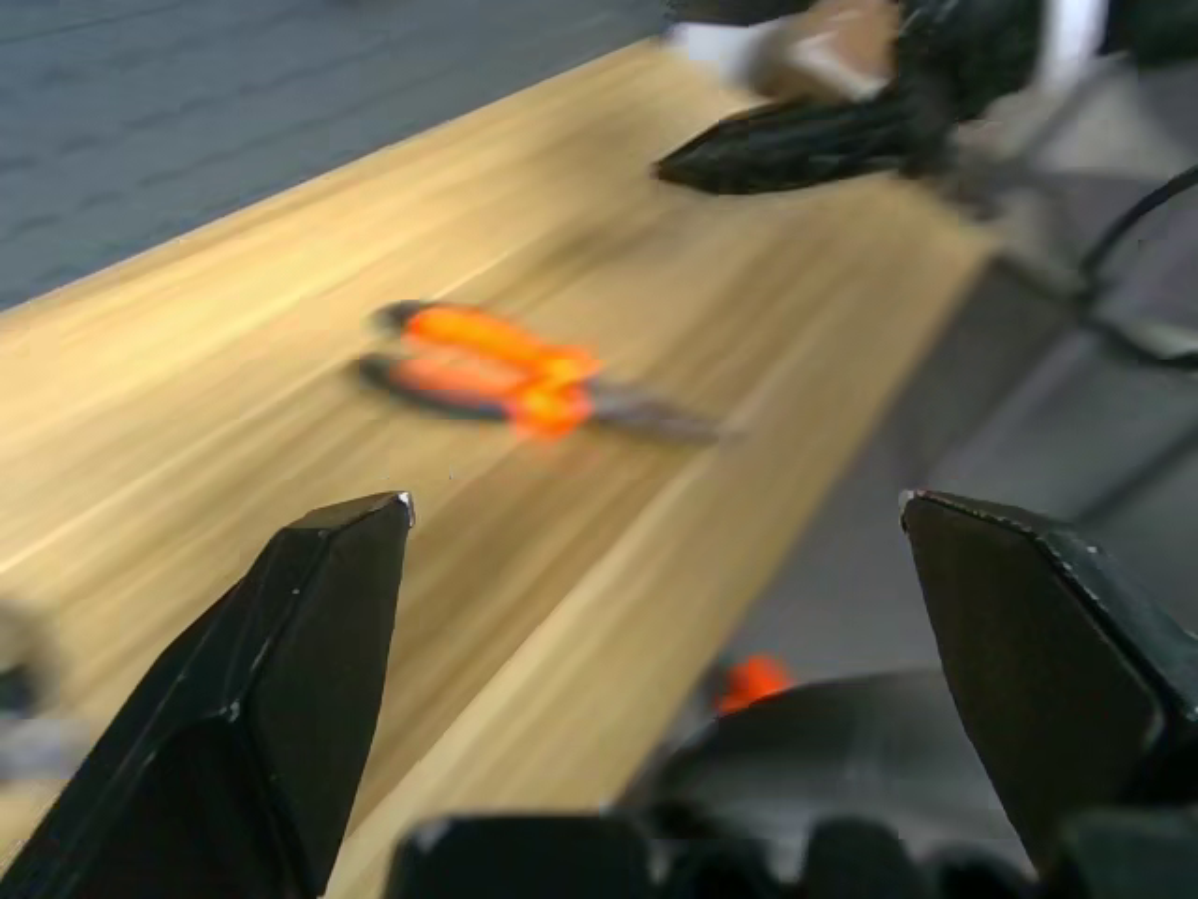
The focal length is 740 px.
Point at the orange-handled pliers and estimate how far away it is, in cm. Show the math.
Pixel: (506, 375)
Opposite edges: (528, 429), (556, 345)
Apparent span = sqrt((556 - 528)^2 + (429 - 345)^2) = 89 px
Real span: about 3.7 cm
Distance from the camera = focal length * real span / apparent span = 740 * 3.7 / 89 = 30.8 cm
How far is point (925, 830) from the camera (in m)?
0.274
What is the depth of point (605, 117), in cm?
44.8
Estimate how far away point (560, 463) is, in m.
0.297
